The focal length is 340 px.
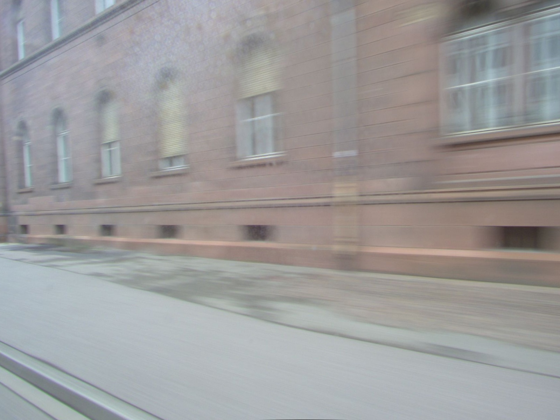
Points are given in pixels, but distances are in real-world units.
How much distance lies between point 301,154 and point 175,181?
4.14 m

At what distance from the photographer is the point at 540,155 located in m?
5.10

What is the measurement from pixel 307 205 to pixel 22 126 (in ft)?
48.8

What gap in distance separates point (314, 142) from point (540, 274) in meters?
4.50

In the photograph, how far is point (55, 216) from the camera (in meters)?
13.7

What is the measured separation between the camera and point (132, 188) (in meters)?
11.0

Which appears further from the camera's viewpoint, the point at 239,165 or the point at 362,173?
the point at 239,165

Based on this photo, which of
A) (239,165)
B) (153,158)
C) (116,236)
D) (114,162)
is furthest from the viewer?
(114,162)

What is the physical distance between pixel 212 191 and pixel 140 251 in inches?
128

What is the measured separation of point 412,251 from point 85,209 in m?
11.3

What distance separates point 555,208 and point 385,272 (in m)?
2.73

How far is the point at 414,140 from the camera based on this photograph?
5944 mm

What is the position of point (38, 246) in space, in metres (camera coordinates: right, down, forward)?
(-8.74, 1.29, 13.09)

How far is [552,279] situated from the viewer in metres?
4.68

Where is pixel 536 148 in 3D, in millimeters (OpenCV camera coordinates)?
(3998, -920, 5115)

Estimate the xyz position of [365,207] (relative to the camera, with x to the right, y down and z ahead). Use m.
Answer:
(1.62, -0.05, 6.41)

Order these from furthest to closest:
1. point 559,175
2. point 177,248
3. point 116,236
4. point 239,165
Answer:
point 116,236 > point 177,248 > point 239,165 > point 559,175

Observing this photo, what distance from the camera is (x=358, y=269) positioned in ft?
21.0

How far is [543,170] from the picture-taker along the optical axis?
5.11m

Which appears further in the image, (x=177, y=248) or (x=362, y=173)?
(x=177, y=248)

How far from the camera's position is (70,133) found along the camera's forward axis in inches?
515

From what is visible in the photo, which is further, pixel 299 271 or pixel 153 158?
pixel 153 158

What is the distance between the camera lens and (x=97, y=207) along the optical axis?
1211 cm
